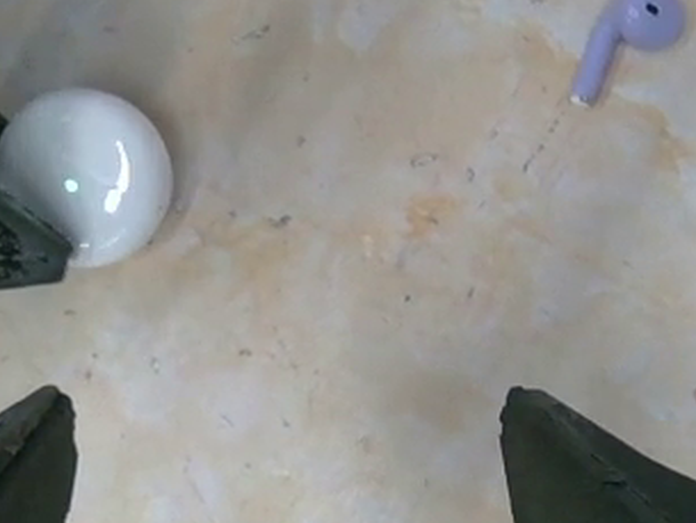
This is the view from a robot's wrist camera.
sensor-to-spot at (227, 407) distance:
9.8 inches
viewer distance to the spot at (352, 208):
9.5 inches
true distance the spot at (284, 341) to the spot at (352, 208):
1.6 inches
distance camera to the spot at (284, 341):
9.7 inches
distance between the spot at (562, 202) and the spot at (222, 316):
3.8 inches
